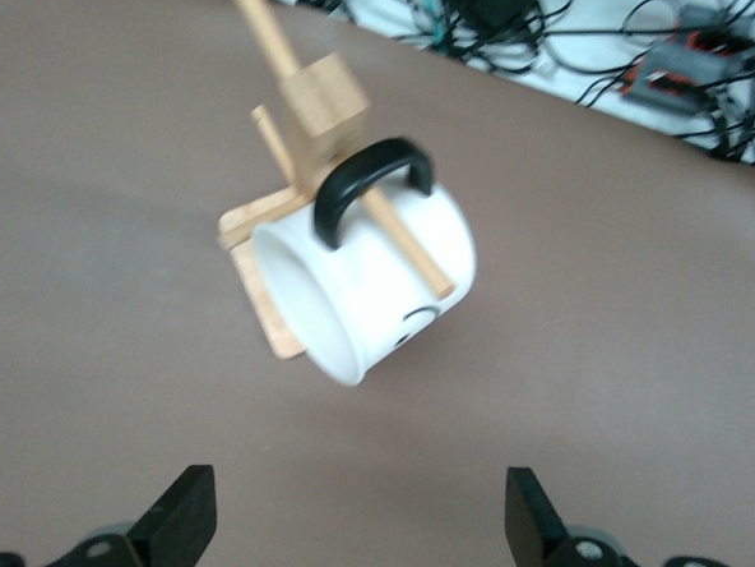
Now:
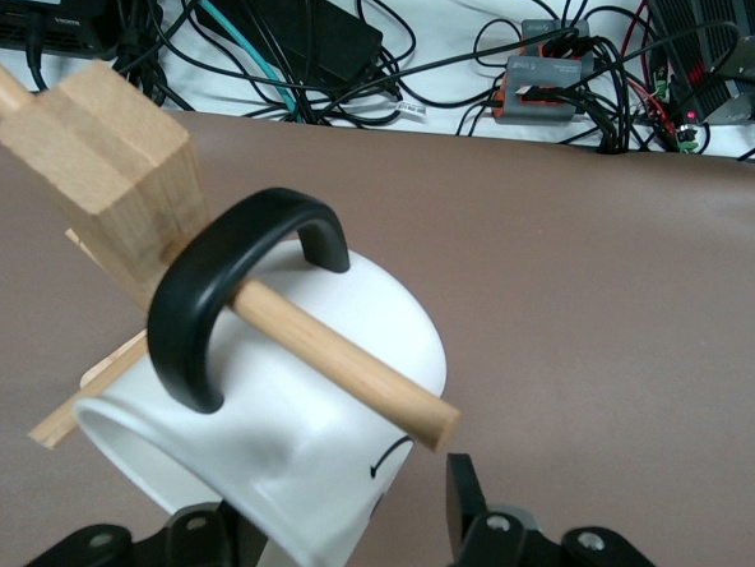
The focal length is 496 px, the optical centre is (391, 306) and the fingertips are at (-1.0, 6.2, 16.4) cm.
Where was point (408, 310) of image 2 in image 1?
[460, 231]
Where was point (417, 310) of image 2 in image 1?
[466, 233]
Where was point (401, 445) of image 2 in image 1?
[426, 311]
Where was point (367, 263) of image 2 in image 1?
[445, 194]
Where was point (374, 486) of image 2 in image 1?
[403, 326]
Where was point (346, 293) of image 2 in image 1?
[423, 208]
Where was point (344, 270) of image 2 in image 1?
[427, 198]
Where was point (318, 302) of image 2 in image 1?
[404, 208]
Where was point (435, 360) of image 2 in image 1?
[466, 268]
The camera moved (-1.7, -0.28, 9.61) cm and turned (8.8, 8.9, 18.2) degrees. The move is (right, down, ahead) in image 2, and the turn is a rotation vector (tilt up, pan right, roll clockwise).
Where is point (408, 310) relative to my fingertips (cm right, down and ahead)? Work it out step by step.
Match in image 1: (460, 231)
Lens distortion: small
Corrected for the turn = (460, 231) rotated by (-8.8, -8.9, -18.2) degrees = (369, 302)
Shift in x = 369 - 408 = -39 px
Pixels from centre = 369 - 391 = -22 px
Depth = (focal length * move right - pixels from centre * move ahead) / shift = (496 * (-1.7) - (-22) * 9.61) / (-39) = (-843.2 - (-211.42)) / (-39) = -631.78 / (-39) = 16.2 cm
Right of the camera = (x - centre x) * depth / focal length = (408 - 391) * 16.2 / 496 = 0.6 cm
Down from the camera = (y - centre y) * depth / focal length = (310 - 306) * 16.2 / 496 = 0.1 cm
Offset = (right, down, depth) - fingertips = (0.6, 0.1, 16.2) - (-1.0, 6.2, 16.4) = (1.6, -6.1, -0.2) cm
If I closed now, would that point be between the fingertips? no
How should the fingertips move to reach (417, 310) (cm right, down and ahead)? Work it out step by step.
Match in image 1: (466, 233)
Lens distortion: small
Corrected for the turn = (466, 233) rotated by (-8.8, -8.9, -18.2) degrees = (375, 302)
Shift in x = 375 - 417 = -42 px
Pixels from centre = 375 - 391 = -16 px
Depth = (focal length * move right - pixels from centre * move ahead) / shift = (496 * (-1.7) - (-16) * 9.61) / (-42) = (-843.2 - (-153.76)) / (-42) = -689.44 / (-42) = 16.4 cm
Right of the camera = (x - centre x) * depth / focal length = (417 - 391) * 16.4 / 496 = 0.9 cm
Down from the camera = (y - centre y) * depth / focal length = (310 - 306) * 16.4 / 496 = 0.1 cm
Offset = (right, down, depth) - fingertips = (0.9, 0.1, 16.4) - (-1.0, 6.2, 16.4) = (1.9, -6.1, 0.0) cm
If I closed now, would that point be between the fingertips? no
